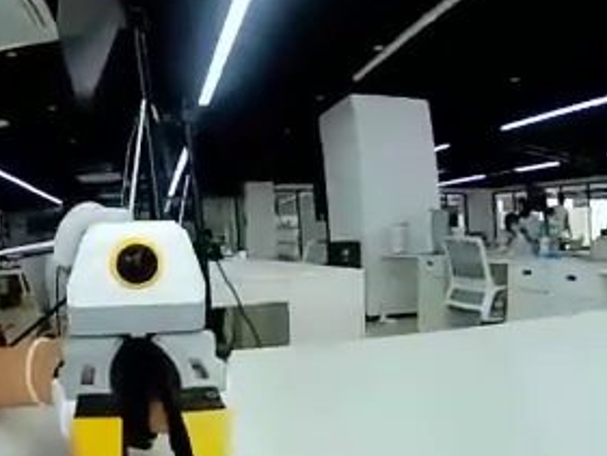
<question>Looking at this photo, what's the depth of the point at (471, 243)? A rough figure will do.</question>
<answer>3301mm</answer>
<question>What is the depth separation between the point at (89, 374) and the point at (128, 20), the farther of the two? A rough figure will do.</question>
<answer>480mm</answer>
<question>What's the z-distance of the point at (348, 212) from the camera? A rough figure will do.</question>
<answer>5544mm</answer>
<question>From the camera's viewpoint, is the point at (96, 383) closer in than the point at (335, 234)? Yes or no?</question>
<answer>Yes</answer>
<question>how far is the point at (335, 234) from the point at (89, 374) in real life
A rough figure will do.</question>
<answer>5678mm</answer>
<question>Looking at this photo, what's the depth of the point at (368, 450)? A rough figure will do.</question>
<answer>299mm</answer>
